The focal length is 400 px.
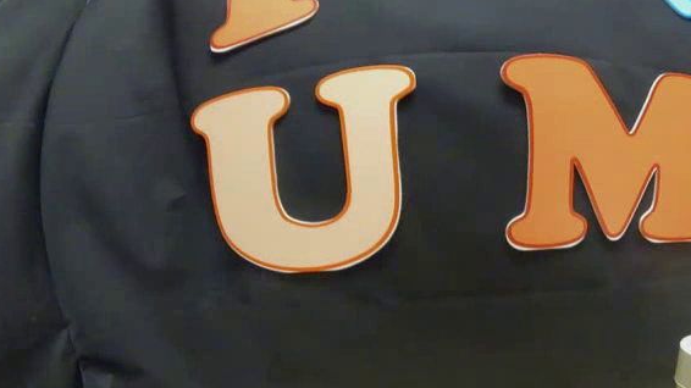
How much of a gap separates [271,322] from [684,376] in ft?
1.699

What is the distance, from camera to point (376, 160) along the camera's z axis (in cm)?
47.9

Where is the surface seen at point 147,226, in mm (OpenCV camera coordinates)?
(-281, 32, 502)

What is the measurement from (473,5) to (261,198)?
1.277 feet

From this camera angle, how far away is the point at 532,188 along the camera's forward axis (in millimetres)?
458

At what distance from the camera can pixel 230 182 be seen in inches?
19.84

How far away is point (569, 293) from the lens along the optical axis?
1.502 feet

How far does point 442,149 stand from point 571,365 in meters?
0.413

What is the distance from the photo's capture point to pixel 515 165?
18.15 inches

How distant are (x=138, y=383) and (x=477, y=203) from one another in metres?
0.570

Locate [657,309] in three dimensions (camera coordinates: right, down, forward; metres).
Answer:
(0.472, 0.176, 0.431)

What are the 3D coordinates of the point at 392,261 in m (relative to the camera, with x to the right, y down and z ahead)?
(0.059, 0.098, 0.487)

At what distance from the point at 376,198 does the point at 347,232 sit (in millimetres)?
60

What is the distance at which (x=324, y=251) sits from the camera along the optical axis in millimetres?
493

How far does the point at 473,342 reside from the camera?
0.481 m

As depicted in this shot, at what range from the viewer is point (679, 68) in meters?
0.407

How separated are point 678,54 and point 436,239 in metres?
0.504

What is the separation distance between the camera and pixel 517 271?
1.535 feet
